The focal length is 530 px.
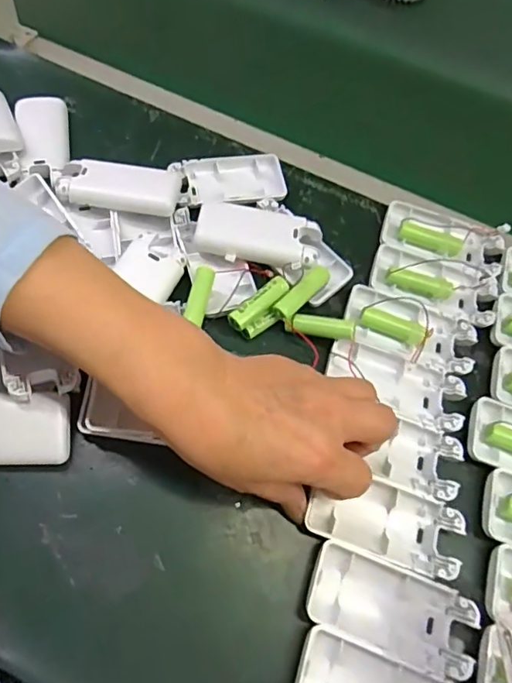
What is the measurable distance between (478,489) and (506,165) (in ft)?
1.28

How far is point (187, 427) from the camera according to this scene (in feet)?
0.88

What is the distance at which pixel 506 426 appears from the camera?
0.38 m

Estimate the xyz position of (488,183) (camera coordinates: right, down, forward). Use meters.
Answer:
(0.258, -0.178, 0.614)

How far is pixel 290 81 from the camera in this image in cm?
61.1

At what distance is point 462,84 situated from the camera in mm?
590

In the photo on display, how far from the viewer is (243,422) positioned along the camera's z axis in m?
0.28

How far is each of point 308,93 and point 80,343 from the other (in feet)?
1.60

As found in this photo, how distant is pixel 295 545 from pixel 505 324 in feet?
0.76

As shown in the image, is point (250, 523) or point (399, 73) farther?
point (399, 73)

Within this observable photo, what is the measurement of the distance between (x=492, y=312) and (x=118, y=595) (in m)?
0.33

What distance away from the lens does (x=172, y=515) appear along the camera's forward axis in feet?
1.12

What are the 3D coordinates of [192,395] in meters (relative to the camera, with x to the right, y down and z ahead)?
(-0.033, 0.027, 0.269)

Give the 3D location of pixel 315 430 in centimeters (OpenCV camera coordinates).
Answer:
(3.1, 4.6, 29.1)

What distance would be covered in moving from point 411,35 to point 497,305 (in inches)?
13.95

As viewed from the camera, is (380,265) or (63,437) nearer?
(63,437)

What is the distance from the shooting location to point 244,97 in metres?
0.63

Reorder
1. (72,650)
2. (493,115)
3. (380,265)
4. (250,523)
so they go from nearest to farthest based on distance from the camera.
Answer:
(72,650)
(250,523)
(380,265)
(493,115)

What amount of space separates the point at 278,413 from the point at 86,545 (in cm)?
15.0

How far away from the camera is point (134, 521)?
338 mm

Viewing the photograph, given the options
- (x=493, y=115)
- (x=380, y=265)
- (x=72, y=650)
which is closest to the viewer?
(x=72, y=650)

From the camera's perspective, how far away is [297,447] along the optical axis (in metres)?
0.29

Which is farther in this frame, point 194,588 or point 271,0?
point 271,0
